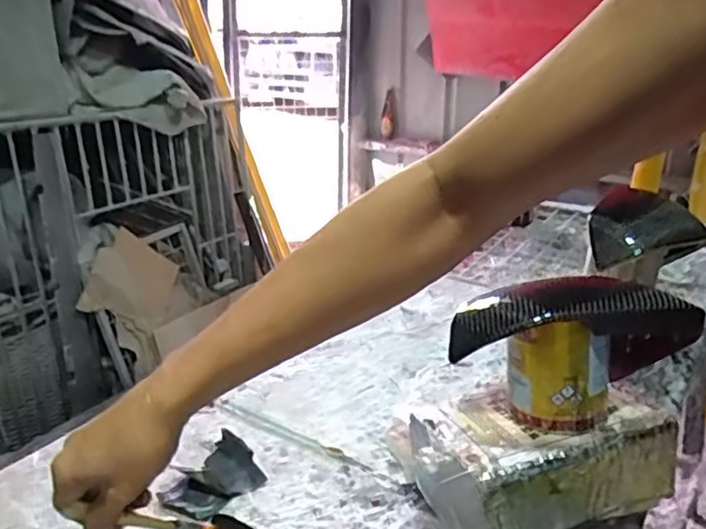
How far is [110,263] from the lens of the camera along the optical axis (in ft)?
5.531

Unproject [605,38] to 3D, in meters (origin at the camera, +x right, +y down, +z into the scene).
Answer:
(0.119, -0.107, 0.294)

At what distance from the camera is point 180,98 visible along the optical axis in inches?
70.10

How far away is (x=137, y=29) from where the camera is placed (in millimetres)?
1736

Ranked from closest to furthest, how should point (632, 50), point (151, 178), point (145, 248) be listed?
point (632, 50), point (145, 248), point (151, 178)

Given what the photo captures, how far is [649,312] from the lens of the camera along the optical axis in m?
0.609

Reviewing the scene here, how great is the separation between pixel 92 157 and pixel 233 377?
1.468 meters

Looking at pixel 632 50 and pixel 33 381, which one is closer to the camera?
pixel 632 50

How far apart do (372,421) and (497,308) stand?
0.961ft

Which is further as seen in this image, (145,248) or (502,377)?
(145,248)

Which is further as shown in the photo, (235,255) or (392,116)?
(392,116)

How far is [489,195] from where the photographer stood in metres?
0.368

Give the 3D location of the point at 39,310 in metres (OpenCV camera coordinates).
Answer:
(-0.819, 0.120, 1.589)

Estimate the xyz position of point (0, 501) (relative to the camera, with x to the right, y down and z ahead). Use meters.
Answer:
(-0.407, 0.274, 0.701)

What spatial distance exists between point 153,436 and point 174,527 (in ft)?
0.383

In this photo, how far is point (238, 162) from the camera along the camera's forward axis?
211.5 centimetres

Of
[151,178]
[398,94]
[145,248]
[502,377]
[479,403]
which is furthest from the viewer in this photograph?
[398,94]

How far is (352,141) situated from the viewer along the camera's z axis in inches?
115.40

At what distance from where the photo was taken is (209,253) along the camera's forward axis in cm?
215.0

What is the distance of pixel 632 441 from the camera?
63.0 cm

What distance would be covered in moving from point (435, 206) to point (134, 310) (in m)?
1.489

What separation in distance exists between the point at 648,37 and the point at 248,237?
2000mm

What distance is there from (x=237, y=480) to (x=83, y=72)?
1.319m
